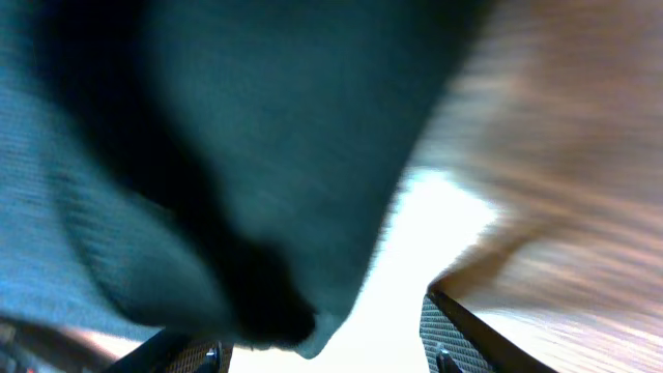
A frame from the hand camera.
from the fingertips, is the grey cloth at (x=297, y=83) under 2.7 cm away
(Y/N)
N

